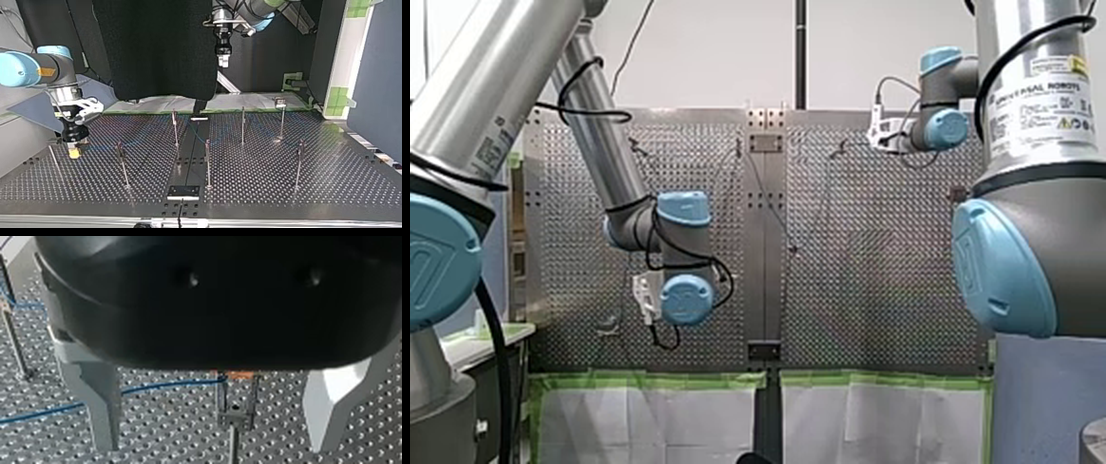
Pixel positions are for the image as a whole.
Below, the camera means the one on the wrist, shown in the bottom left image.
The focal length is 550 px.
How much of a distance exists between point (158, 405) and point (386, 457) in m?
0.254

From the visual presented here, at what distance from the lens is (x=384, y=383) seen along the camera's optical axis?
2.171 feet

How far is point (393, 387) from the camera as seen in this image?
25.86 inches

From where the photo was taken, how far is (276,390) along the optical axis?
653mm

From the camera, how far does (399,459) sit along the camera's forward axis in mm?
573

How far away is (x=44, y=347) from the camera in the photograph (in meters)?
0.718

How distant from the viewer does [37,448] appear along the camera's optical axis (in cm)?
58.6

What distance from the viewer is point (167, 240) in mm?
79

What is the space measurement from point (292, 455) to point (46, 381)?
30.9 cm

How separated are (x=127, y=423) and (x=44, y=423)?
96mm

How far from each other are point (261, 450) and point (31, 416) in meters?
0.259

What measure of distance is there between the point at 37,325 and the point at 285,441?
379 millimetres

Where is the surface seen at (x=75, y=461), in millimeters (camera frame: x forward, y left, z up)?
(573, 134, -118)

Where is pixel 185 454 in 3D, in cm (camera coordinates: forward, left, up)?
(58.0, 1.6, -11.1)

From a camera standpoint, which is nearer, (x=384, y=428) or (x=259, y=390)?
(x=384, y=428)

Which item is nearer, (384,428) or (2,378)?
(384,428)

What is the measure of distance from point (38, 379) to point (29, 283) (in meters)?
0.219

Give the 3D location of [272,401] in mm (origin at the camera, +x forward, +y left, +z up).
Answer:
(639, -83, -60)

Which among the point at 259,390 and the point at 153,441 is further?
the point at 259,390

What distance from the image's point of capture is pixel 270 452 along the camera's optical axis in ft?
1.907

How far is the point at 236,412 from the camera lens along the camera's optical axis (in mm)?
458
